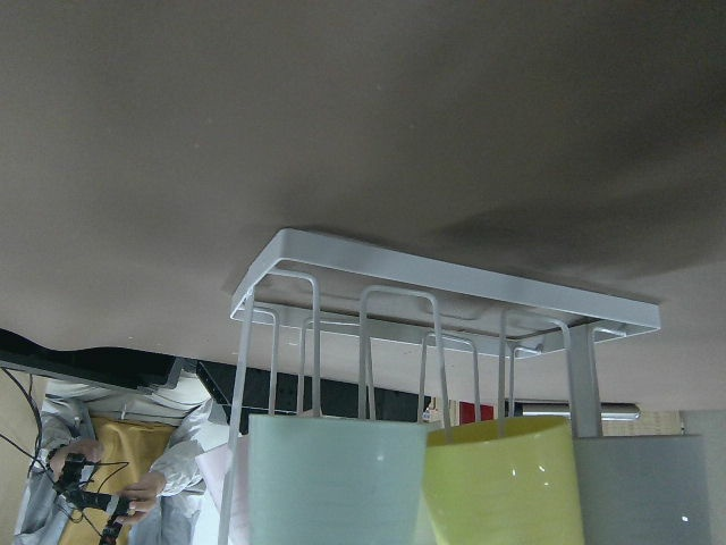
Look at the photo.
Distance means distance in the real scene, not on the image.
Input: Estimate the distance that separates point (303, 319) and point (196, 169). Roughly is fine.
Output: 18 cm
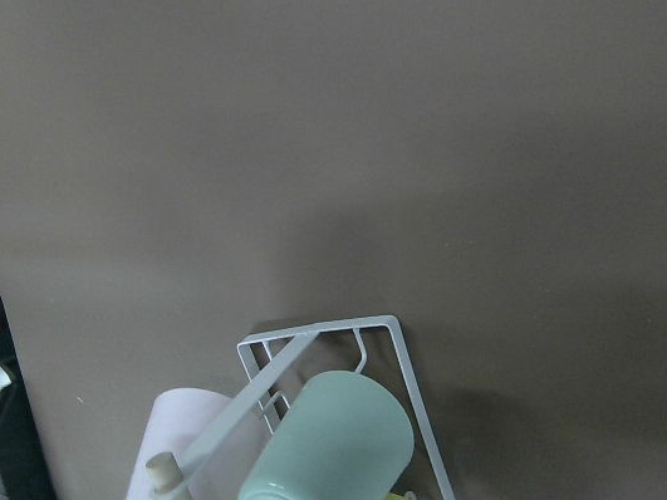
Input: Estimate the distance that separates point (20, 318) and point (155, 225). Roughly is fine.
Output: 20 cm
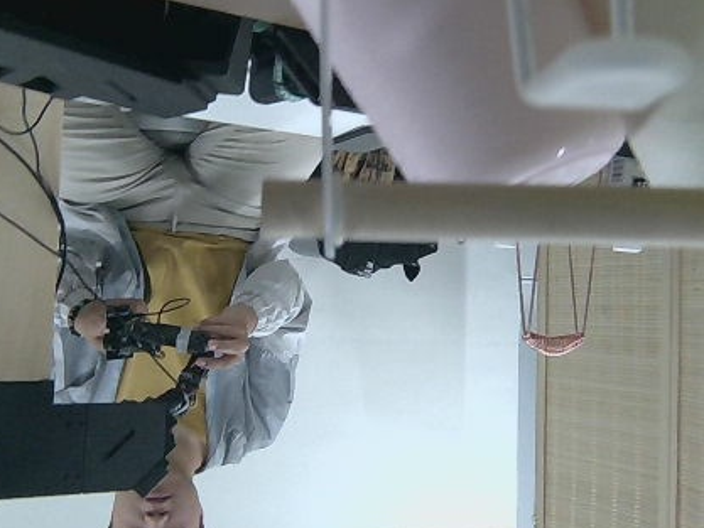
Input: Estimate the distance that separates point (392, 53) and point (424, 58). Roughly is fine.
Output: 1 cm
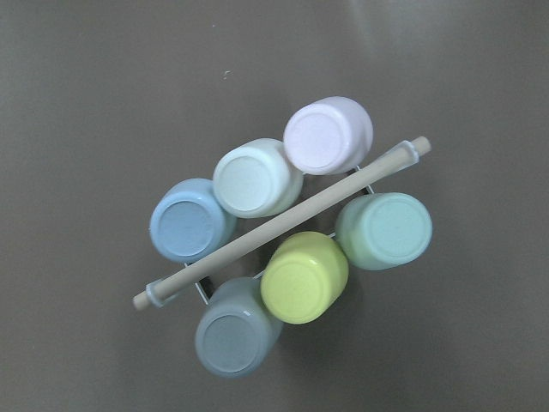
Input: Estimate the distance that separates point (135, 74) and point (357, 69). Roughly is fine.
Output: 28 cm
